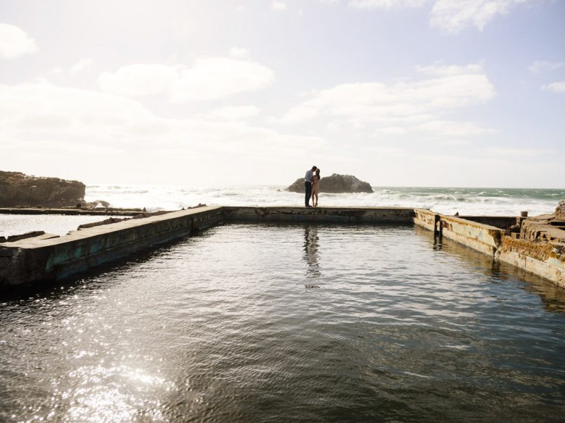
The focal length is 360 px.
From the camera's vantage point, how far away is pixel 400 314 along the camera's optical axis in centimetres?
464

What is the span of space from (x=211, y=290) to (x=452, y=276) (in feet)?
14.8

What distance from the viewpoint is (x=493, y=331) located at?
4.21 metres

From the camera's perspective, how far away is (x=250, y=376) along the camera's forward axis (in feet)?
10.0

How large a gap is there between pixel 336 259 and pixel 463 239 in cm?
502

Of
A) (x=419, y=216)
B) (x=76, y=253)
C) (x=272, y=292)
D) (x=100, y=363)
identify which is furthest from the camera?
(x=419, y=216)

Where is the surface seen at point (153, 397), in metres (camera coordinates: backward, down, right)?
(-2.75, 1.43, -0.99)

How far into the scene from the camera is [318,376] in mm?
3077

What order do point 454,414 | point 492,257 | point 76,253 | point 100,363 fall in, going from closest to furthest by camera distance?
point 454,414 → point 100,363 → point 76,253 → point 492,257

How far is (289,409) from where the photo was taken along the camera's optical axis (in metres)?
2.60

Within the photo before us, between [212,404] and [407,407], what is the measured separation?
4.74 feet

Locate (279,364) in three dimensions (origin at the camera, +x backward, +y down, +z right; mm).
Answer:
(-3244, 1387, -28)

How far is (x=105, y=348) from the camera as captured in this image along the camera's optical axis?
11.7ft

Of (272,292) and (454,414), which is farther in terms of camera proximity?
(272,292)

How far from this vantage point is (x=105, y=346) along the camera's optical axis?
11.9ft

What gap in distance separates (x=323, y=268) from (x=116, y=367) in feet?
15.1

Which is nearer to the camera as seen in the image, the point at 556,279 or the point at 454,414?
the point at 454,414

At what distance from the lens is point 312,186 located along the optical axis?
695 inches

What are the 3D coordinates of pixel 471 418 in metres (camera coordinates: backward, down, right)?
(-2.58, 1.47, 1.34)

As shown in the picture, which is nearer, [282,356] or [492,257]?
[282,356]

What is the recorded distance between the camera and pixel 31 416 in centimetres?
251

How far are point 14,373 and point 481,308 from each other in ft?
17.8

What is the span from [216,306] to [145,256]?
165 inches
